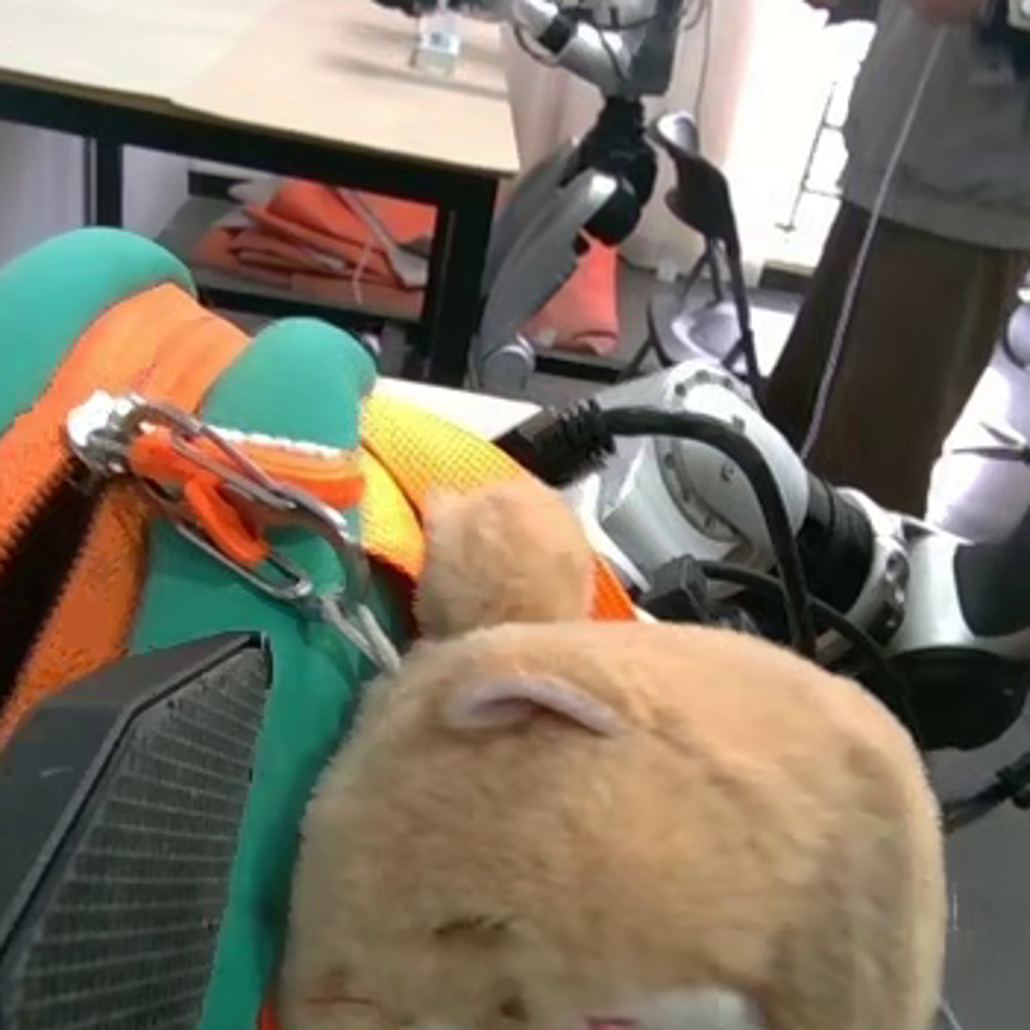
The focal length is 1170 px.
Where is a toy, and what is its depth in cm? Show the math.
Location: (614, 961)
Edges: (297, 873), (941, 951)
Size in the image = sqrt((941 - 297)**2 + (951 - 873)**2) = 649 px
Physical size ~ 6.5 cm
Depth = focal length * physical size / size in the image = 1170 * 6.5 / 649 = 11.7 cm
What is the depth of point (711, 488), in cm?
37.3
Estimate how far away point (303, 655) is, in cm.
12.8
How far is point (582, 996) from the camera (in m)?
0.11
